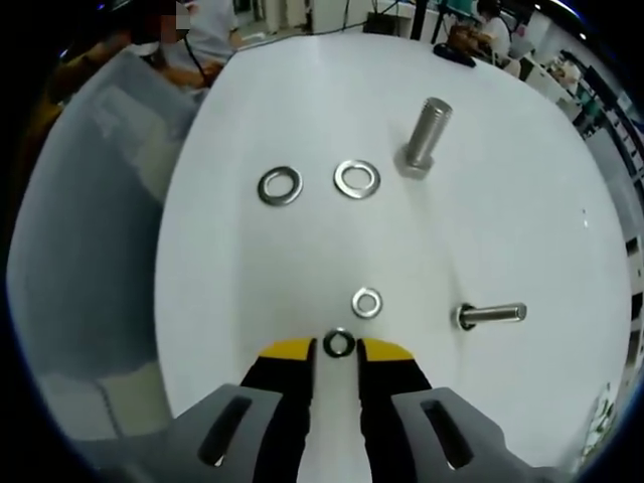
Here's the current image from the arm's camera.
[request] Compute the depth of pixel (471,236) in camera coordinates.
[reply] roughly 139 mm
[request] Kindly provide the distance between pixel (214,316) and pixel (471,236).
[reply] roughly 197 mm
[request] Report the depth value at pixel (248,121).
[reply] roughly 184 mm
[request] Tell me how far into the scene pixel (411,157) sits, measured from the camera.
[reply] roughly 144 mm
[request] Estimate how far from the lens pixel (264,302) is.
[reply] roughly 129 mm
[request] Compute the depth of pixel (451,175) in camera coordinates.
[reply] roughly 157 mm
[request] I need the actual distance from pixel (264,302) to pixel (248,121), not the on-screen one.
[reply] roughly 180 mm
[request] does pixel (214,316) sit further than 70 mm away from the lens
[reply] yes
